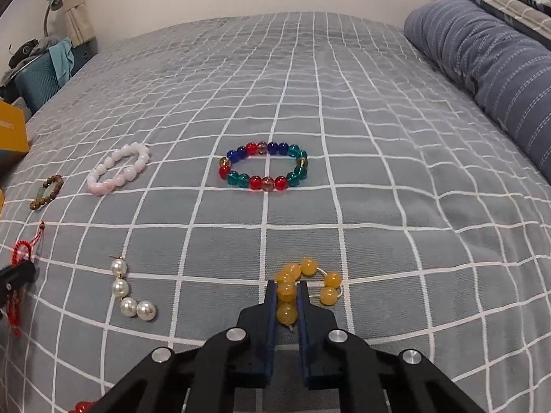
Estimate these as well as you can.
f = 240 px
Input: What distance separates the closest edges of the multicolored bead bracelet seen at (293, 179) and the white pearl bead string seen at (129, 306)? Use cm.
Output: 9 cm.
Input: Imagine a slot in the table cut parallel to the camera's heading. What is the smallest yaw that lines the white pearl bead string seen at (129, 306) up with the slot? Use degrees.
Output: 46°.
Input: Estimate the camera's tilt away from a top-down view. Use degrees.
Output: 39°.
